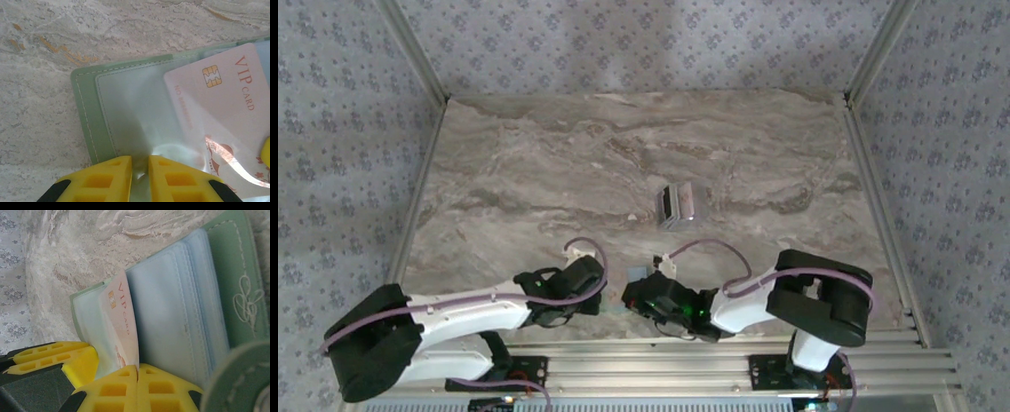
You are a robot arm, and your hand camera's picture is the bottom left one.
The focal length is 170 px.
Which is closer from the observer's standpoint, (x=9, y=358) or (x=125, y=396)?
(x=125, y=396)

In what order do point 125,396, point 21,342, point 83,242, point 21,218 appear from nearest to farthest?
point 125,396 < point 83,242 < point 21,218 < point 21,342

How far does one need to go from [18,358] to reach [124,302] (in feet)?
0.336

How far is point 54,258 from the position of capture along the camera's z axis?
24.2cm

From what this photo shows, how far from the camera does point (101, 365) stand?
0.468 ft

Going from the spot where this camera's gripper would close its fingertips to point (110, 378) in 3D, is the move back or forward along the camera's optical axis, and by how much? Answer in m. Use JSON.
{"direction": "back", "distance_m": 0.018}

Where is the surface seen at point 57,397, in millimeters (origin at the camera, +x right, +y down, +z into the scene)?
(-53, 59, 111)

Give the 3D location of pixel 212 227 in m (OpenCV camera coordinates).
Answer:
(0.031, -0.033, 0.065)

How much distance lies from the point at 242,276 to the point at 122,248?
7.9 centimetres

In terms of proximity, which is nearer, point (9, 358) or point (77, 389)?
point (77, 389)

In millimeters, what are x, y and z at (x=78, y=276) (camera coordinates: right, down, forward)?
(-63, -39, 180)

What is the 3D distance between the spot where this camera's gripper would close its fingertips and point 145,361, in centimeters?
0.8

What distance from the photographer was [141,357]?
9.9cm

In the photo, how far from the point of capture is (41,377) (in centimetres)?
10.5

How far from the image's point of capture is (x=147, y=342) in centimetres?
9.3

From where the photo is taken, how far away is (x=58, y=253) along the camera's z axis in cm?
22.6

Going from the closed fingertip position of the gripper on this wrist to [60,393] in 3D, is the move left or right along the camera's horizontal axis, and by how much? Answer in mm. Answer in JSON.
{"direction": "left", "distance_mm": 53}

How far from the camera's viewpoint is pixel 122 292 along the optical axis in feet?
0.325

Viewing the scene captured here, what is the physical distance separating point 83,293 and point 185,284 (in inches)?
4.55

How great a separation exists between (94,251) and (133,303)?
7.7 centimetres

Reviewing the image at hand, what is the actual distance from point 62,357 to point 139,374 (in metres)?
0.079

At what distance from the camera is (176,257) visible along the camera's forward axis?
0.229 ft

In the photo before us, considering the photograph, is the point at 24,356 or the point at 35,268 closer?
the point at 24,356

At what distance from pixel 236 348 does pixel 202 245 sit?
0.043 meters

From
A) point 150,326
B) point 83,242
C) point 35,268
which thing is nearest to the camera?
point 150,326

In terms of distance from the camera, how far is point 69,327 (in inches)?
8.48

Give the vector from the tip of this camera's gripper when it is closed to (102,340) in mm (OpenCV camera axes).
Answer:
(-28, -11, 44)
